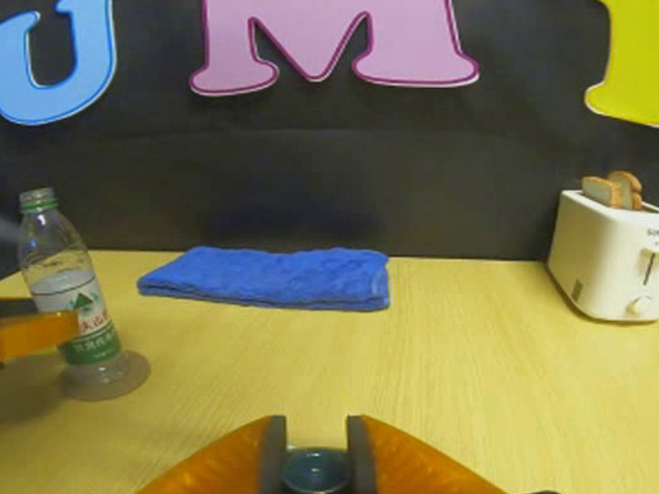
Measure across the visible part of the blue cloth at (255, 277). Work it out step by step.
Physical size ≈ 33.8 cm
Endpoints: (143, 277), (387, 279)
Apparent size = √((387 − 143)² + (279 − 277)²) = 244 px
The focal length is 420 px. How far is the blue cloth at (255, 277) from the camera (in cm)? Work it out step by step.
Depth = focal length × physical size / apparent size = 420 × 33.8 / 244 = 58.2 cm
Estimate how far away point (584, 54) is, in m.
0.361
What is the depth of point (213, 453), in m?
0.113
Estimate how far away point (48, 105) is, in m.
0.526
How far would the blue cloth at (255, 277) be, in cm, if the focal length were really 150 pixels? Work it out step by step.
Depth = focal length × physical size / apparent size = 150 × 33.8 / 244 = 20.8 cm
